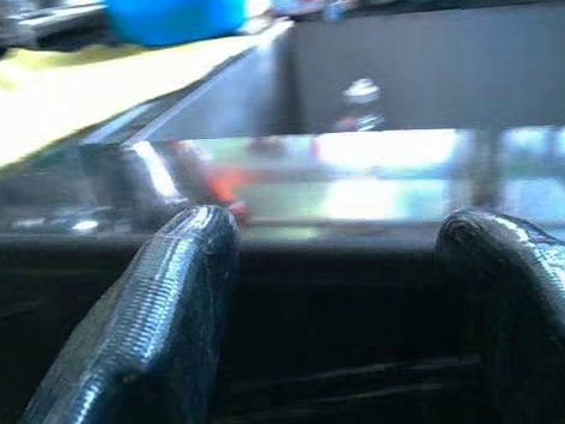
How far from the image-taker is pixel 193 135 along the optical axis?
1.028 feet

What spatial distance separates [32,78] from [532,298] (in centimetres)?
43.2

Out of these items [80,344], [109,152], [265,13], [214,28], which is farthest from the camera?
[265,13]

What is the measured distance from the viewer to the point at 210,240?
0.084 m

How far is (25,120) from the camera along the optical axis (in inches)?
11.81

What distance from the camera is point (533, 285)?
6.7 cm

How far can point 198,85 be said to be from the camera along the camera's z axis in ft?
1.111

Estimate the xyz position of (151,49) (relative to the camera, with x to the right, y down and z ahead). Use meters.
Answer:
(-0.122, -0.151, 0.452)

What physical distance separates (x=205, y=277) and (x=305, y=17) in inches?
21.07

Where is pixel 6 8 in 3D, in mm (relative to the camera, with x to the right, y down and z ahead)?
(-284, -209, 506)

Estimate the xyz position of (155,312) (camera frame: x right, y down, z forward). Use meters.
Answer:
(-0.017, 0.013, 0.065)

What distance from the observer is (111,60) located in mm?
432

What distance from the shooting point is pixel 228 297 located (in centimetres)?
9.5

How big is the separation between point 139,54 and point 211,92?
134 millimetres

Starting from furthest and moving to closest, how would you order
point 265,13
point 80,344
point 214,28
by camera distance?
1. point 265,13
2. point 214,28
3. point 80,344

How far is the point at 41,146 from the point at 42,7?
39.3cm

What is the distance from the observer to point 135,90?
0.332m

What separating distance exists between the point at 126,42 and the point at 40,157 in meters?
0.270

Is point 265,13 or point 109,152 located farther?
point 265,13

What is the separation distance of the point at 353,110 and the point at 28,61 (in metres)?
0.313

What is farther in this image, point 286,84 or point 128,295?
point 286,84

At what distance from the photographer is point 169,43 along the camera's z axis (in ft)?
1.505

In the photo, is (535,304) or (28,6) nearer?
(535,304)
